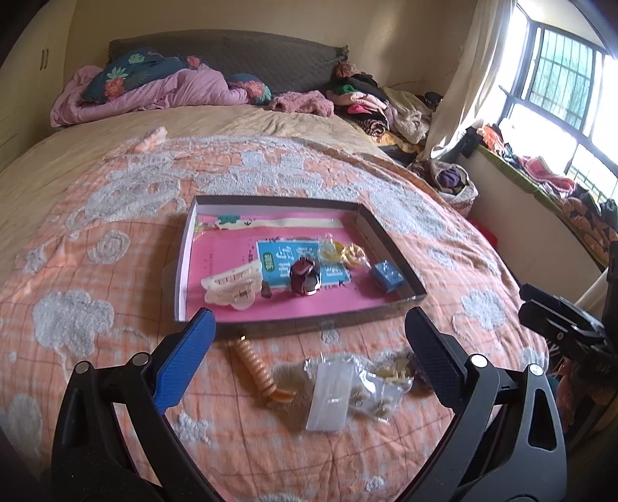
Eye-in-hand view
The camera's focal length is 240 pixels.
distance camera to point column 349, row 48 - 63.9 inches
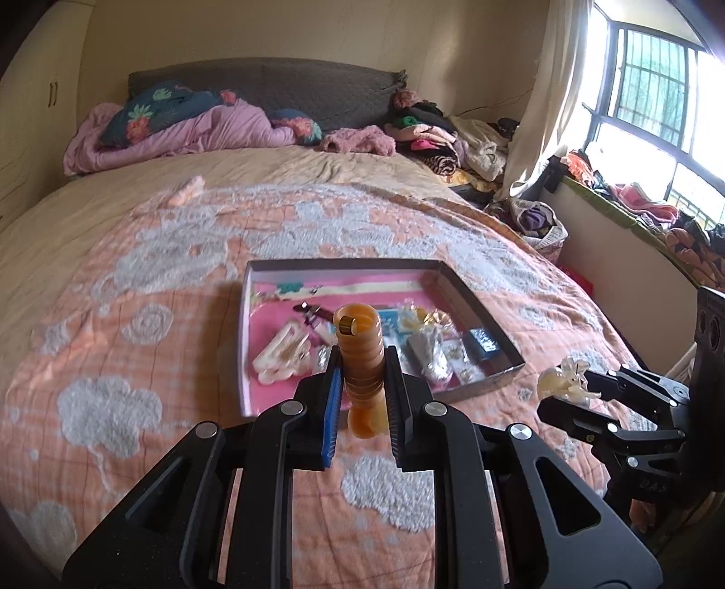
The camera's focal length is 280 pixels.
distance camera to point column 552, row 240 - 51.6 inches
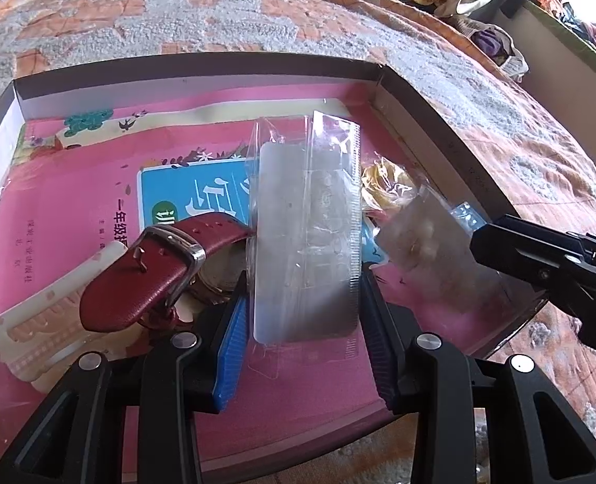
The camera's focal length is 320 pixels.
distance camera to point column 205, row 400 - 2.6 inches
